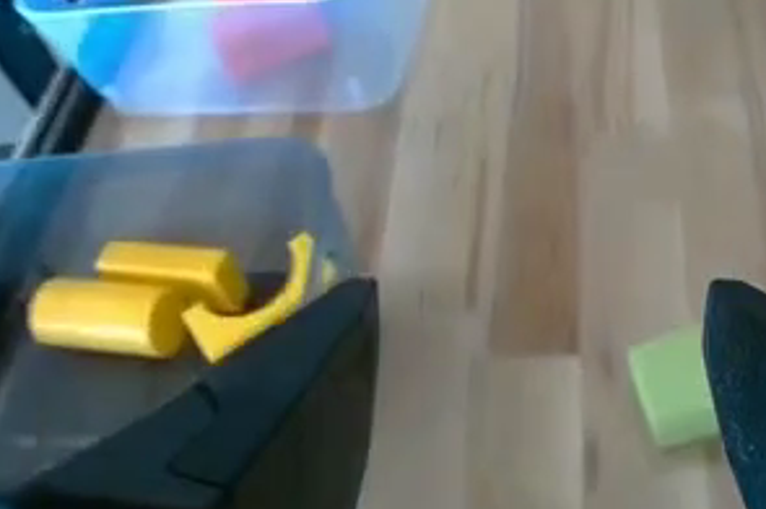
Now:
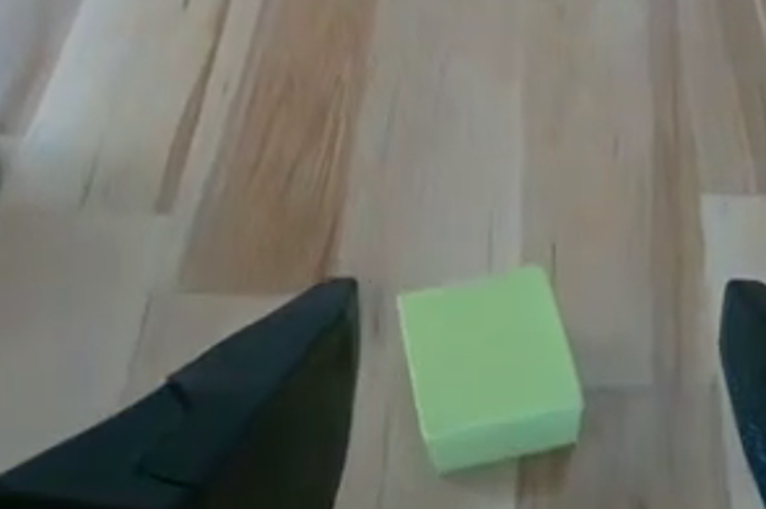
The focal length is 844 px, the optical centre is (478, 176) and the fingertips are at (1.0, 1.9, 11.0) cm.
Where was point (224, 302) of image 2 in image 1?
[519, 362]
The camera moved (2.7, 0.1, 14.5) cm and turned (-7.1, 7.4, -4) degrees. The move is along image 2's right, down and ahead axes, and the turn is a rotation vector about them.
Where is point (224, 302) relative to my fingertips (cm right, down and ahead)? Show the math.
Match in image 1: (519, 362)
Lens distortion: small
Without the rotation = (519, 362) rotated by (7.1, -7.4, 4) degrees = (401, 254)
Shift in x = 401 - 224 = 177 px
Pixels from centre = 401 - 478 = -77 px
Depth = (focal length * move right - pixels from centre * move ahead) / shift = (844 * 2.7 - (-77) * 14.5) / 177 = (2278.8 - (-1116.5)) / 177 = 3395.3 / 177 = 19.2 cm
Right of the camera = (x - centre x) * depth / focal length = (224 - 478) * 19.2 / 844 = -5.8 cm
Down from the camera = (y - centre y) * depth / focal length = (302 - 176) * 19.2 / 844 = 2.9 cm
Offset = (right, down, depth) - fingertips = (-5.8, 2.9, 19.2) - (1.0, 1.9, 11.0) = (-6.8, 1.0, 8.2) cm
Between the fingers? no
